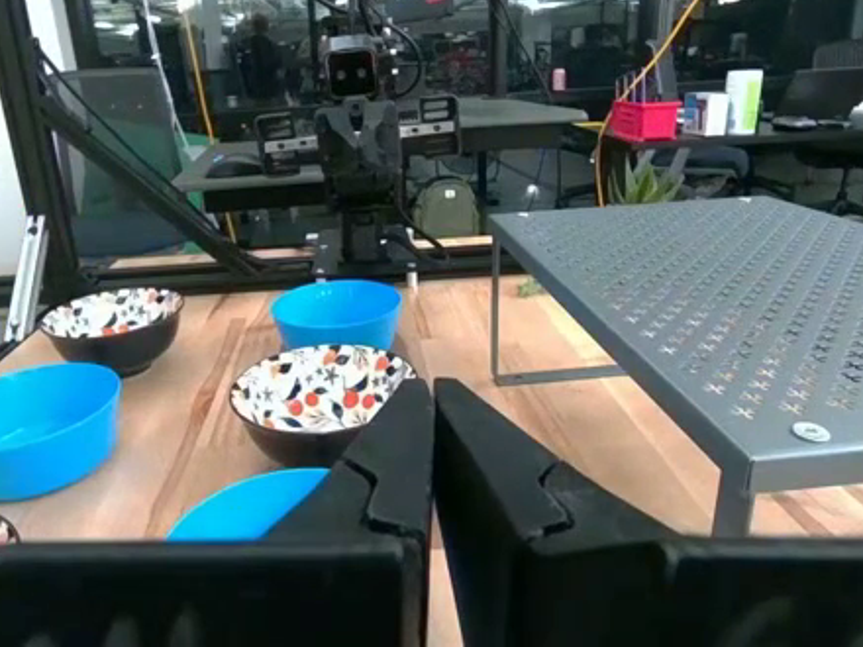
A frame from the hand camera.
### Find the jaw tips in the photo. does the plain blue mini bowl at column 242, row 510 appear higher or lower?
lower

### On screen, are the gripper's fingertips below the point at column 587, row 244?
yes

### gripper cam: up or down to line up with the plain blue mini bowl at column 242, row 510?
down

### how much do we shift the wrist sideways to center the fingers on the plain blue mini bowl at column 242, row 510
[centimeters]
left by 7.8cm

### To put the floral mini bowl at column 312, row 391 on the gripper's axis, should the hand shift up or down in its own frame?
down

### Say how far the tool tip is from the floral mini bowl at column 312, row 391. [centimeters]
around 35.8cm

